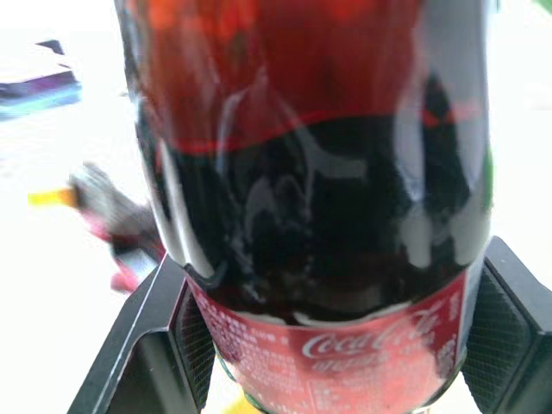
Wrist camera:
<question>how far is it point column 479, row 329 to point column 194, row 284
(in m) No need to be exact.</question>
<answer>0.06 meters</answer>
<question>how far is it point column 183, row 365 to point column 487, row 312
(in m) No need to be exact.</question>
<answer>0.06 meters</answer>
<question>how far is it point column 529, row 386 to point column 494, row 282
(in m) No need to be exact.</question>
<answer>0.02 meters</answer>
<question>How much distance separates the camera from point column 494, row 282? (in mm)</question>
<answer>65 millimeters</answer>
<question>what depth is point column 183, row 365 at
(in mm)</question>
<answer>64 millimeters</answer>
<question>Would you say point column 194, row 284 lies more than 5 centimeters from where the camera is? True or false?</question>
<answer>true</answer>
